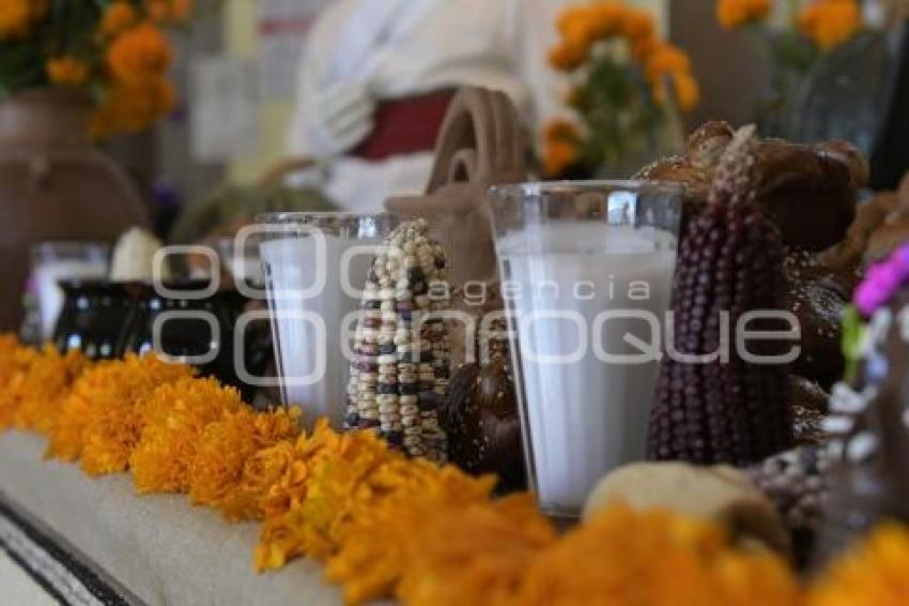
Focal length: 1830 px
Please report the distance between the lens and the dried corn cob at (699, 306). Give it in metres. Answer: Roughly 0.762 m.
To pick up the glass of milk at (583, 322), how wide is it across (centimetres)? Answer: 6.6 cm or so.
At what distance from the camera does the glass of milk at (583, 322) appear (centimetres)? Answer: I'd estimate 78.4 cm.
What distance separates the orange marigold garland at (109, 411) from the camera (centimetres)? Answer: That's 98.0 cm.
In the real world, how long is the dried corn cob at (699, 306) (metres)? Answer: Roughly 0.138 m at its longest.
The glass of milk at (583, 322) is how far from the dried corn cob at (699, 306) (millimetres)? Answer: Looks like 52 mm.
